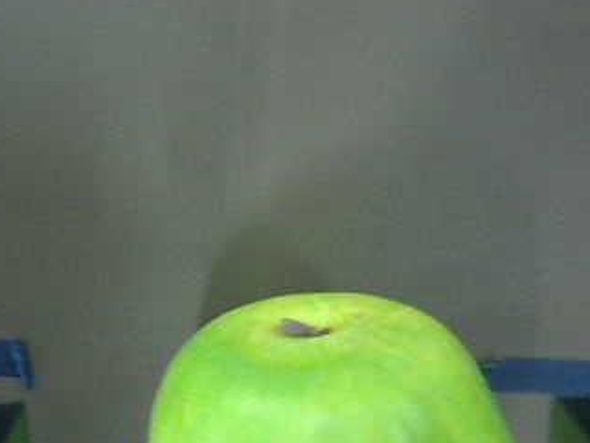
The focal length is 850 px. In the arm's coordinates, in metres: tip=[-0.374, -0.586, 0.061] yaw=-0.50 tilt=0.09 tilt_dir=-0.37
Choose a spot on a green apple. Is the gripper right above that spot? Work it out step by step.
Green apple: pixel (328, 421)
Going straight down, the gripper lands at: (278, 407)
Error right in the picture: about 0.009 m
Error up in the picture: about -0.001 m
Picture right, in the arm's axes = (cos(yaw), sin(yaw)) = (cos(-0.50), sin(-0.50)) = (0.878, -0.479)
Picture up, in the arm's axes = (-sin(yaw), cos(yaw)) = (0.479, 0.878)
Move = error right * picture right + error up * picture up = 0.009 * (0.878, -0.479) + (-0.001) * (0.479, 0.878) = (0.007, -0.005) m
New position = tip + move = (-0.374, -0.586) + (0.007, -0.005) = (-0.367, -0.591) m
Distance to move = sqrt(0.007^2 + (-0.005)^2) = 0.009 m
Lined up (within 0.02 m)? 0.009 < 0.02, so yes
